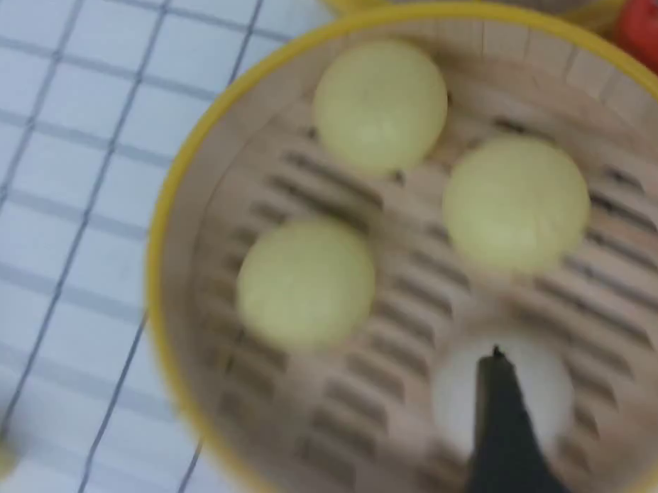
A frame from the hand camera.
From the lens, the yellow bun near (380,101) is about 10 inches away.
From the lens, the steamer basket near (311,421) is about 11 inches away.
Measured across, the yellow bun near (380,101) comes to 2 inches.
